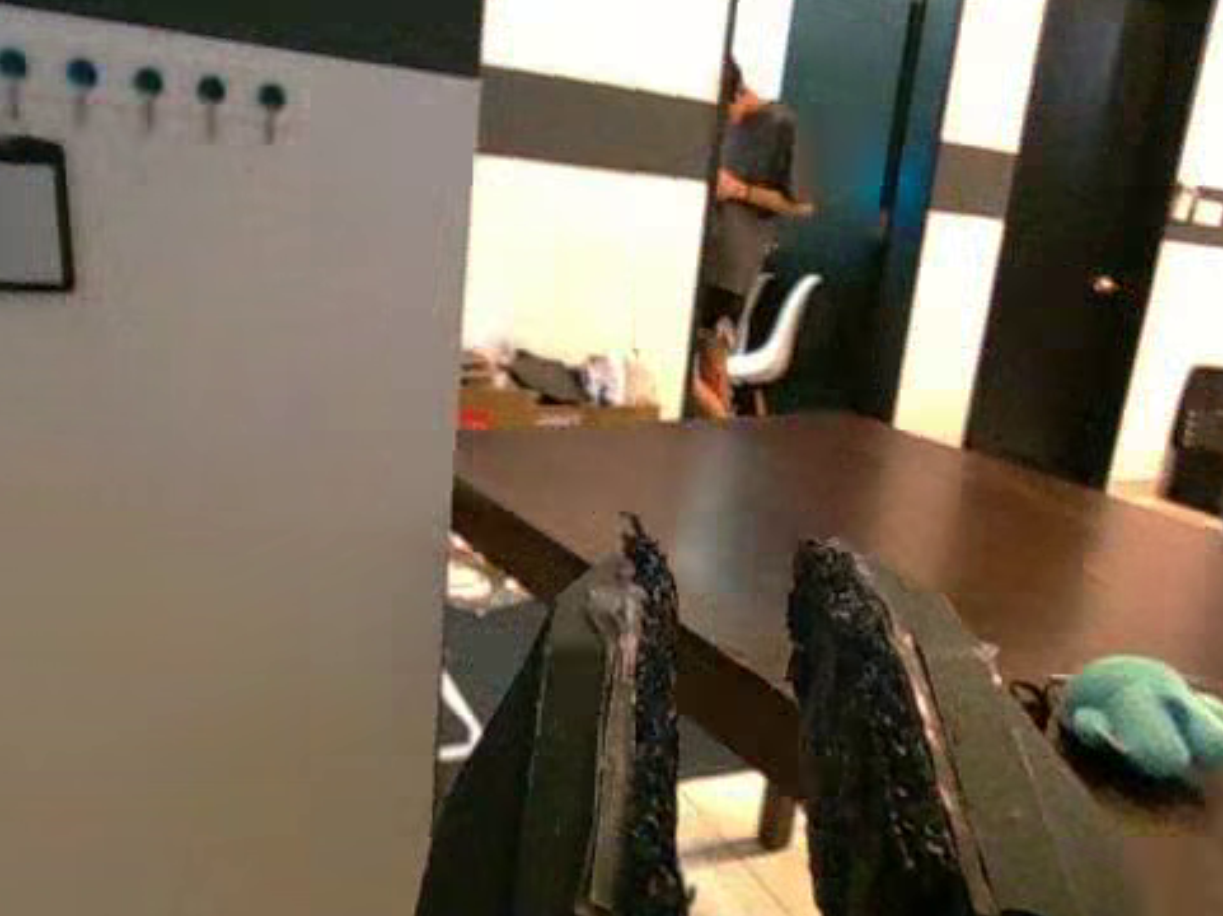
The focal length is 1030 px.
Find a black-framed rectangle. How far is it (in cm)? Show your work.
Position in the image: (19, 209)
Endpoints: (10, 135), (24, 292)
Size in the image = sqrt((24 - 10)^2 + (292 - 135)^2) = 158 px
Physical size ≈ 9.3 cm
Distance from the camera = focal length * physical size / size in the image = 1030 * 9.3 / 158 = 60.6 cm
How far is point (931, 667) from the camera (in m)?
0.085
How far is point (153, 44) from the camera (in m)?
0.632
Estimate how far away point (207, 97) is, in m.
0.654
